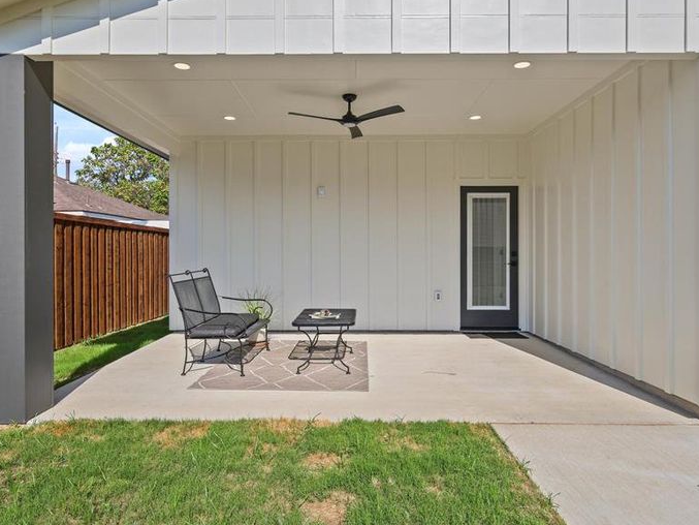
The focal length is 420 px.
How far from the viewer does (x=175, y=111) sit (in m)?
5.04

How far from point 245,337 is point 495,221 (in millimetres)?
4142

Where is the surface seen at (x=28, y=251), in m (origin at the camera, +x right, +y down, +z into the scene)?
(-2.33, -0.08, 3.01)

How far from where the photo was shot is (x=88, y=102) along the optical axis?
4.46m

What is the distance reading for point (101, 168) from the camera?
24.1m

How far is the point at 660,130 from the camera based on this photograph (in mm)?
3447

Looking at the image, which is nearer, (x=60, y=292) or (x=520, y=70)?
(x=520, y=70)

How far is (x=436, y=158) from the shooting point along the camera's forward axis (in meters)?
6.29

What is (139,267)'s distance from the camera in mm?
7046

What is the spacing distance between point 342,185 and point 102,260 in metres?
3.65

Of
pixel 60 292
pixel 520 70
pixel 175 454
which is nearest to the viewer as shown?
pixel 175 454

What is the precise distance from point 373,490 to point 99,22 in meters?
3.62

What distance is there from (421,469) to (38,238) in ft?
10.3

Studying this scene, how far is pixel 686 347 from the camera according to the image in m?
3.25

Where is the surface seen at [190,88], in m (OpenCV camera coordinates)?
(-1.65, -1.81, 4.29)

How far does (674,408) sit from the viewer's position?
334 centimetres

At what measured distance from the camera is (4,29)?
2.98 metres

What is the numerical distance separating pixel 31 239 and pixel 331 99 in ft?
10.4

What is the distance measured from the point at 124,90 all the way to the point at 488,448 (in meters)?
4.73

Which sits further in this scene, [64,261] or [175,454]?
[64,261]

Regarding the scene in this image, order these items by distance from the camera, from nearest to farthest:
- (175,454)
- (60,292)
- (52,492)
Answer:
(52,492)
(175,454)
(60,292)

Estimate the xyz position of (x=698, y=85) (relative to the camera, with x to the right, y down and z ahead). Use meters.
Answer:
(2.58, -1.31, 3.06)

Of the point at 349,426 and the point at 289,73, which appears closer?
the point at 349,426
